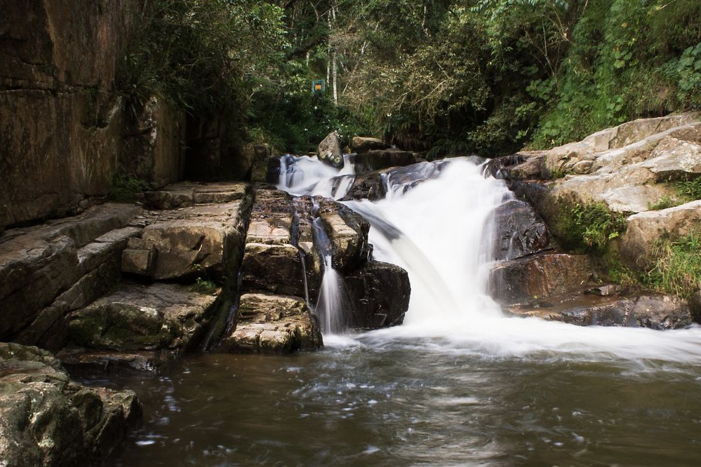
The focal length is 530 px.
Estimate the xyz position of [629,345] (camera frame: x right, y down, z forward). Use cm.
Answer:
(324, 130, 628)

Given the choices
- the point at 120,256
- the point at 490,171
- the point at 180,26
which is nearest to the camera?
the point at 120,256

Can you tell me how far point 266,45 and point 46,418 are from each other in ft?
35.3

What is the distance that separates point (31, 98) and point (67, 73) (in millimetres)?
912

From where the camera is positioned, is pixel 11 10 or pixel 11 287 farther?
pixel 11 10

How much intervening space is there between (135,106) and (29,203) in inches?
136

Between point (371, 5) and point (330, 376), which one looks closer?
point (330, 376)

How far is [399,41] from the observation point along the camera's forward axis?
16085 millimetres

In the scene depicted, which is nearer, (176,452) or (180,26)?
(176,452)

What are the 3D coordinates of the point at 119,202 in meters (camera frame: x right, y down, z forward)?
(-3.42, -0.45, 7.67)

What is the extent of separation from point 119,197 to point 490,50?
11.1 m

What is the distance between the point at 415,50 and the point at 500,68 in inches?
106

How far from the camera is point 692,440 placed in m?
3.70

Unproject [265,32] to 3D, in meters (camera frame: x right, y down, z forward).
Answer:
(-1.91, -4.50, 11.81)

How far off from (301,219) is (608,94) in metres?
7.70

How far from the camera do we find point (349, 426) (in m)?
3.90

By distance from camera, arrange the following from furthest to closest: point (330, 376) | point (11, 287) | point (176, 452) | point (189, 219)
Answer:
point (189, 219) > point (330, 376) > point (11, 287) > point (176, 452)

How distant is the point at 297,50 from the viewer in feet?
76.7

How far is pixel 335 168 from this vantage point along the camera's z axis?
15.9m

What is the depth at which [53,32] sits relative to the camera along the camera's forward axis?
5810mm

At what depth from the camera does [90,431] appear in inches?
116

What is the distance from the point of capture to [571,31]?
13.6m

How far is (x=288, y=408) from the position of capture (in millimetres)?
4174
